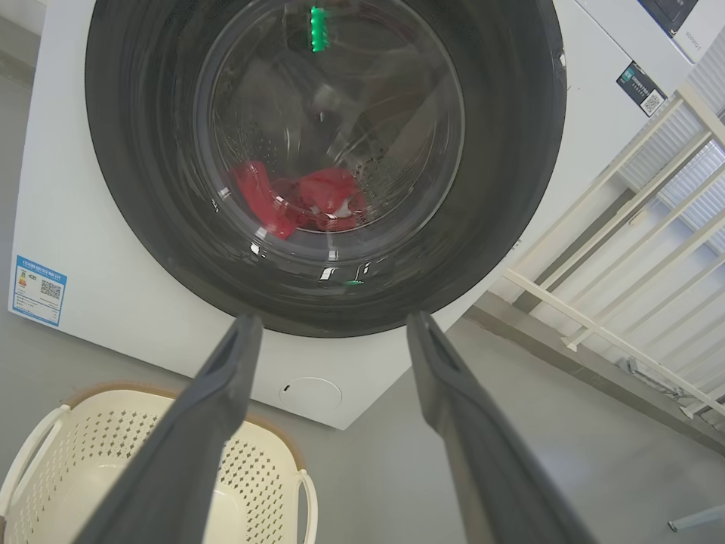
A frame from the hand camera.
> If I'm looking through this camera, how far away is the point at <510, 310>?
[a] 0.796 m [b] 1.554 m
[b] 1.554 m
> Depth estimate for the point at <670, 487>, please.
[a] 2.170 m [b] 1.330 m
[b] 1.330 m
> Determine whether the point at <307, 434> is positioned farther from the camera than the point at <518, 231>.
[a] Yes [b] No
[a] Yes
